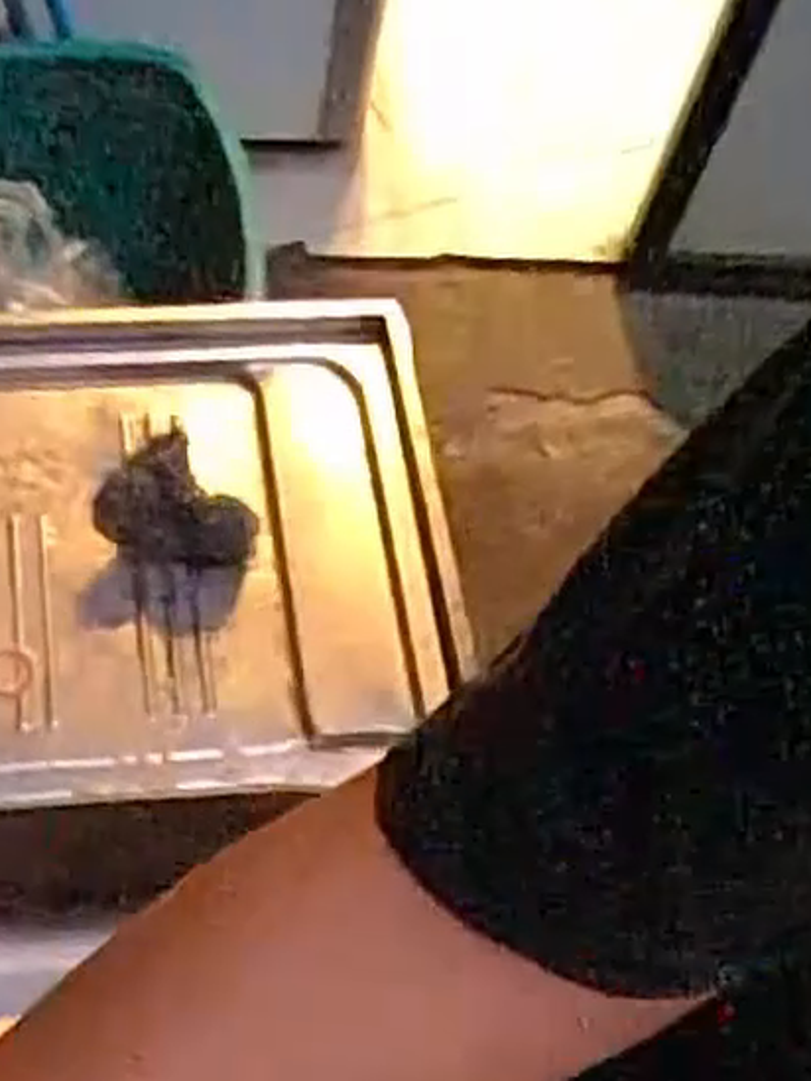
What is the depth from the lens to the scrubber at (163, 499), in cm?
78.6
